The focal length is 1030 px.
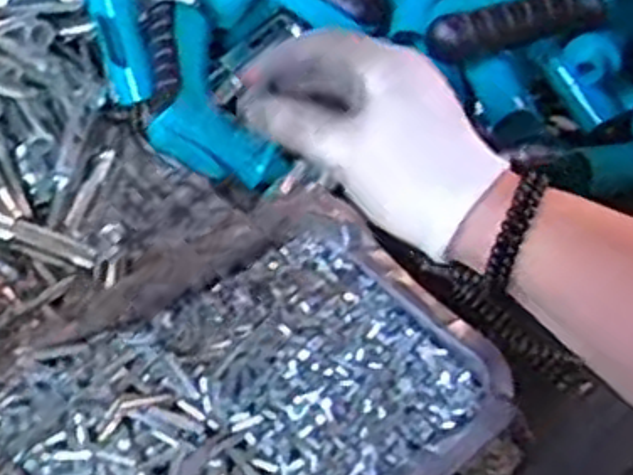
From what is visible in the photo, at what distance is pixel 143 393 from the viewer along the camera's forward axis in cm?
50.8

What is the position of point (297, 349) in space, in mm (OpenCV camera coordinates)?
(-10, 58, 543)

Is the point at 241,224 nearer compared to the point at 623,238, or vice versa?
the point at 623,238

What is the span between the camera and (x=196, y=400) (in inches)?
20.09

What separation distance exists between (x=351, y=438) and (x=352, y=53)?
18.5cm

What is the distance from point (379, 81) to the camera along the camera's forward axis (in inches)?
18.90

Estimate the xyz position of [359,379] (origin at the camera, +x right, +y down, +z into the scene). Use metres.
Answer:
(0.022, 0.072, 0.525)

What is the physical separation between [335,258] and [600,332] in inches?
6.51

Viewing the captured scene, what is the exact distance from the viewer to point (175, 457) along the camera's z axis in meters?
0.48

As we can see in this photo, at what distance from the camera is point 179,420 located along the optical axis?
0.50 m

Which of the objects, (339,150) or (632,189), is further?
(632,189)

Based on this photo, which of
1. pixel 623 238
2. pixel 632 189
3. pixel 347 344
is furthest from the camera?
pixel 632 189

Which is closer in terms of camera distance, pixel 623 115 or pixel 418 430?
pixel 418 430

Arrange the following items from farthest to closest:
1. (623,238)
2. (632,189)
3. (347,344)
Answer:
(632,189), (347,344), (623,238)

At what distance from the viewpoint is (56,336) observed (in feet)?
1.73

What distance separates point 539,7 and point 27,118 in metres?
0.33

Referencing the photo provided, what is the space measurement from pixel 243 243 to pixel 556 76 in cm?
24.2

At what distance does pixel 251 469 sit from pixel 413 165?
160 millimetres

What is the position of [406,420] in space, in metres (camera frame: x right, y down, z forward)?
(0.044, 0.088, 0.507)

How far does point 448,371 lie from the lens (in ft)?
1.72

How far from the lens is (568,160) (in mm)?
606

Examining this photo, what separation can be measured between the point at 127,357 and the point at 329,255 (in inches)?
5.19

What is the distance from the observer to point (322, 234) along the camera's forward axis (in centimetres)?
59.2
